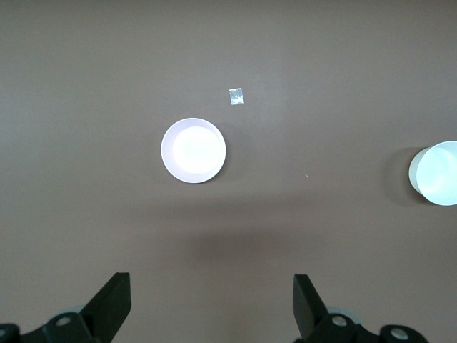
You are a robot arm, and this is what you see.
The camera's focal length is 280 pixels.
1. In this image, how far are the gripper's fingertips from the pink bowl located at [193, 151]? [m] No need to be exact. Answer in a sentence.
The pink bowl lies roughly 0.40 metres from the fingertips.
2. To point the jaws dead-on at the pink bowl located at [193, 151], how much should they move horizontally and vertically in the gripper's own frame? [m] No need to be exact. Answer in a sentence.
The alignment correction needed for the pink bowl located at [193, 151] in the gripper frame is 0.06 metres to the left and 0.07 metres up.
